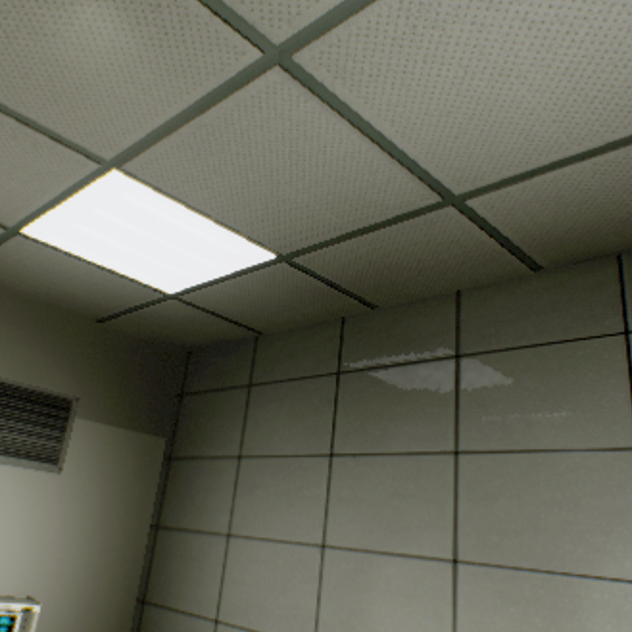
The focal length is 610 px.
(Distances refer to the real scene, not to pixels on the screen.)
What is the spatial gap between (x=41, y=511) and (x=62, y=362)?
0.99m

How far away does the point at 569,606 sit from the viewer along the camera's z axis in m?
2.49

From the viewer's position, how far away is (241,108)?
81.9 inches

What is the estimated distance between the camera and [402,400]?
3.36 m

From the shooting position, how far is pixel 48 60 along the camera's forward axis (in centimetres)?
194

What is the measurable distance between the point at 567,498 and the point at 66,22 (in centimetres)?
256

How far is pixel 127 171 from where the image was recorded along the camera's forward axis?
8.35ft

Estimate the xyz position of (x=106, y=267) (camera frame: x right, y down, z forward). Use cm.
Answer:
(-122, -29, 353)

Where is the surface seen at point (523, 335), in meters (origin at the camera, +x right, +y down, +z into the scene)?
(0.99, 0.09, 2.99)

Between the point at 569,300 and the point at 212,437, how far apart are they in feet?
8.55

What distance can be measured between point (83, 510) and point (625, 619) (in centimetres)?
330

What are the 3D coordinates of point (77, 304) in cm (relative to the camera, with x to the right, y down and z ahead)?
(-163, -9, 414)

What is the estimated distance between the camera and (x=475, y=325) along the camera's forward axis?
126 inches

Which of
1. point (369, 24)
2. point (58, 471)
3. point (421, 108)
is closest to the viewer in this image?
point (369, 24)

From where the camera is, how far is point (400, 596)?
3.00m

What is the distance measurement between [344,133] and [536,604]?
2026 millimetres

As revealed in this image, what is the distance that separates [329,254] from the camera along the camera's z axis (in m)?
3.07

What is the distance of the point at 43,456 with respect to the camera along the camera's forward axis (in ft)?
13.3

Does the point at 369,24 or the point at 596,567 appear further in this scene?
the point at 596,567

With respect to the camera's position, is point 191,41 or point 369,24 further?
point 191,41

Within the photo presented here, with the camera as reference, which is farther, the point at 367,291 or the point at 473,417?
the point at 367,291

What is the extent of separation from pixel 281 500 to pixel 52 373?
181 cm

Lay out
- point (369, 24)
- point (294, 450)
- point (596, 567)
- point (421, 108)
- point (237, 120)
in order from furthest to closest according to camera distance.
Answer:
point (294, 450), point (596, 567), point (237, 120), point (421, 108), point (369, 24)
